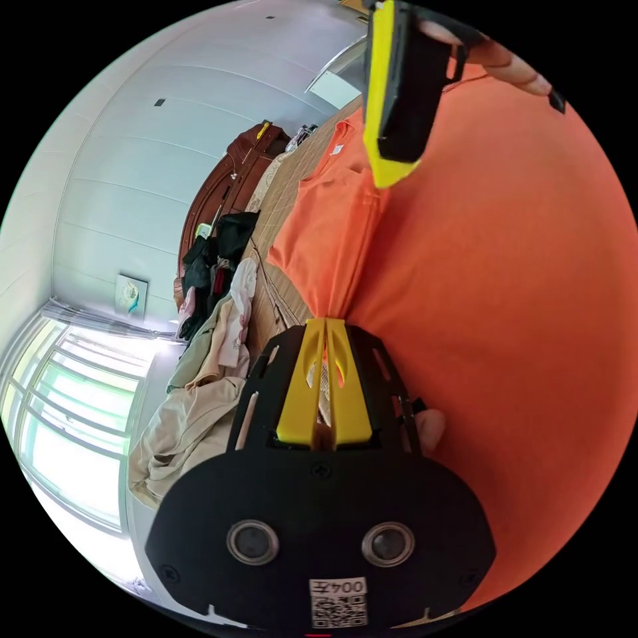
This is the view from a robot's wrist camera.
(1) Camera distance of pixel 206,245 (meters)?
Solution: Depth: 1.506 meters.
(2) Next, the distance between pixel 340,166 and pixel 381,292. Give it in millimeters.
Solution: Looks like 381 millimeters.
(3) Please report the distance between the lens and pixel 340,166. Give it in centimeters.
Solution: It's roughly 34.8 centimeters from the lens.
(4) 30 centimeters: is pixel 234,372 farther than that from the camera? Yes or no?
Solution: yes
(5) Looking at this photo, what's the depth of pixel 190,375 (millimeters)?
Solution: That's 437 millimeters.
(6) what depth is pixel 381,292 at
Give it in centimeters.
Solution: 18.2 centimeters or so.
